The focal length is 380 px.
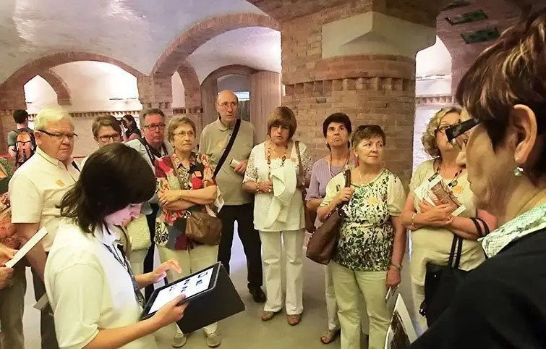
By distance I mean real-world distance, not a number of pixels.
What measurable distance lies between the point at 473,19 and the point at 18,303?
7031mm

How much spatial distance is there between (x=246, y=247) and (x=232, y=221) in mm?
307

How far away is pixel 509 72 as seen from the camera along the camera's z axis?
2.14 feet

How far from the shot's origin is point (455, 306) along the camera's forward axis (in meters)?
0.55

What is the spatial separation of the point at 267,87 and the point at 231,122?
883cm

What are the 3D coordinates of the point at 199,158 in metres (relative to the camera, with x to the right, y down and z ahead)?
(-0.56, -0.12, 2.90)

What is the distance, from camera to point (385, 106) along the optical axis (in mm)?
4281

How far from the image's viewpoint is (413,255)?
2260 millimetres

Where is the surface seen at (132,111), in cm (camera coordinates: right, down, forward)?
(-514, -232, 1392)

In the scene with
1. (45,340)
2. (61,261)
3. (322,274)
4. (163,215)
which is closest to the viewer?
(61,261)

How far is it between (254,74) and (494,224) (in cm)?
1084

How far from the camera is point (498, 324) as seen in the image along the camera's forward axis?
1.65 feet

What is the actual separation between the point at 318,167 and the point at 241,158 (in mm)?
863

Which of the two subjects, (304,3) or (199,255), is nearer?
(199,255)

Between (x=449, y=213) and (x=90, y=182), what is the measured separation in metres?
1.75

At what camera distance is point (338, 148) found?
2.89m

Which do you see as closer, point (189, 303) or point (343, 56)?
point (189, 303)

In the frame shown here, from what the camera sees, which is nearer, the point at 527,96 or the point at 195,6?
the point at 527,96

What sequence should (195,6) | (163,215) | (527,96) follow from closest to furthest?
(527,96) < (163,215) < (195,6)

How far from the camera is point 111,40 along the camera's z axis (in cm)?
869

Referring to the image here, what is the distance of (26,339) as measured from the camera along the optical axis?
3029 millimetres

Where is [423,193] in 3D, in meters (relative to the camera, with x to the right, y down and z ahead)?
(0.86, 0.11, 2.17)

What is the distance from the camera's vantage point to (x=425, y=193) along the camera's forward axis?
2.16m
